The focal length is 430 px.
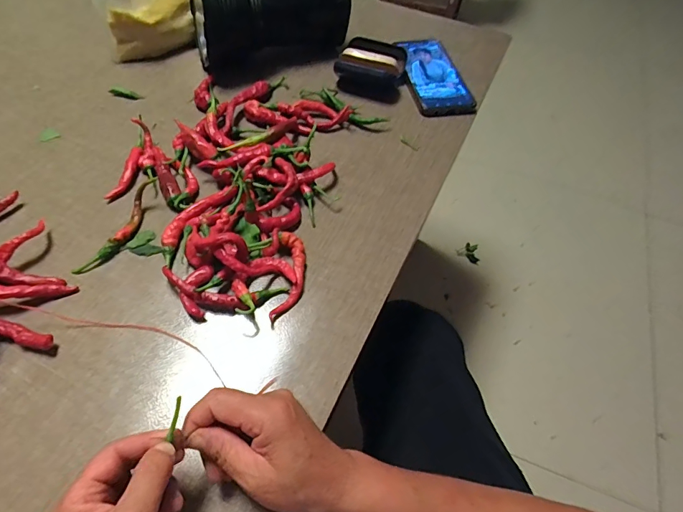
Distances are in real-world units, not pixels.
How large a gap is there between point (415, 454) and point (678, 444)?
0.834 meters

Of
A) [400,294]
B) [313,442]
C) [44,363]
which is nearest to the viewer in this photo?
[313,442]

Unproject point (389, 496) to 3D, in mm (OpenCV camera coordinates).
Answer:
(33, 165, 296)

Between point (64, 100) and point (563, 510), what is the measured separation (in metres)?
0.708

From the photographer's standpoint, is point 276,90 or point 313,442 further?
point 276,90

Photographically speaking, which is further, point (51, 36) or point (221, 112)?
point (51, 36)

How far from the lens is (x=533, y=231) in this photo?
143.4 cm

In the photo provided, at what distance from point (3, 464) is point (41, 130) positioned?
15.58 inches

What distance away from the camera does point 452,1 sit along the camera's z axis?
184.8cm

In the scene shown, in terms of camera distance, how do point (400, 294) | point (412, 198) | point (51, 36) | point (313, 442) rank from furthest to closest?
point (400, 294) → point (51, 36) → point (412, 198) → point (313, 442)

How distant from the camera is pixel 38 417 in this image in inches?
12.88

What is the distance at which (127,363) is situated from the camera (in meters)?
0.359

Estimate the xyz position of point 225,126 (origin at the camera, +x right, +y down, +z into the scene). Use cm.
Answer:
(-14.4, -16.0, 51.8)

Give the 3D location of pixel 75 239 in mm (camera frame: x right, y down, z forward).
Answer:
(-281, -18, 428)

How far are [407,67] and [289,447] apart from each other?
1.843 feet

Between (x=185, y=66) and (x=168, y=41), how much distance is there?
4.9 centimetres

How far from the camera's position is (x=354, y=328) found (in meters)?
0.397

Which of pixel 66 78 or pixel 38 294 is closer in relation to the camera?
pixel 38 294

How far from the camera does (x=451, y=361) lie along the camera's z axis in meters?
0.533

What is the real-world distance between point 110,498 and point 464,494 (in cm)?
24.7

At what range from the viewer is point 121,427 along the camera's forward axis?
330 millimetres

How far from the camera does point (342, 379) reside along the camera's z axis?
36.7cm

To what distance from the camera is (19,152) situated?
494mm
